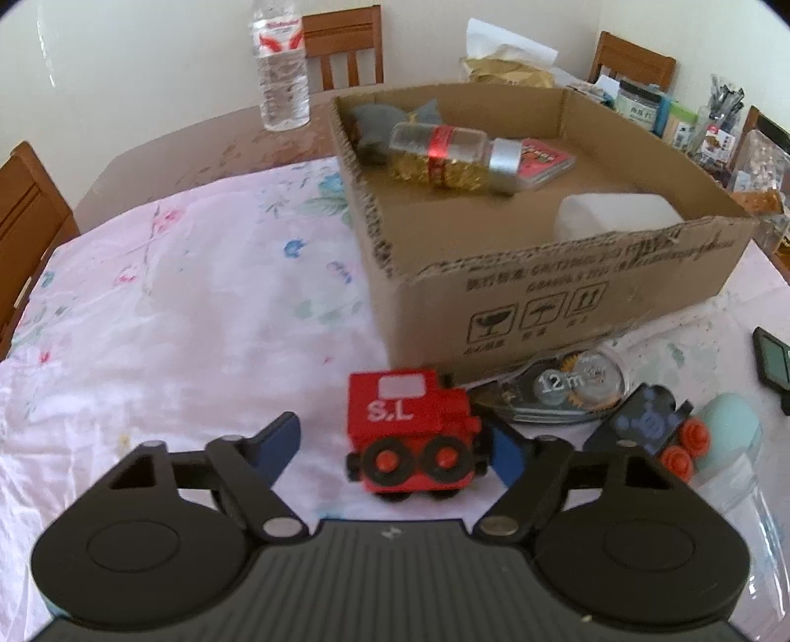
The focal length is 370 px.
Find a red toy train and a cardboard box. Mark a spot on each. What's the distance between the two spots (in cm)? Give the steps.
Red toy train: at (415, 435), depth ≈ 11.9 cm
Cardboard box: at (473, 284), depth ≈ 11.8 cm
Difference across the image ≈ 5.4 cm
Depth difference = 11.9 - 11.8 = 0.1 cm
Distance = sqrt(difference across the image^2 + depth difference^2) = sqrt(5.4^2 + 0.1^2) = 5.4 cm
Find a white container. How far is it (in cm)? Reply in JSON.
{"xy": [585, 215], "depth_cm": 16.8}
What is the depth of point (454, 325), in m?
0.132
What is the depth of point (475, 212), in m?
0.231
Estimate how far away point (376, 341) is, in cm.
19.0
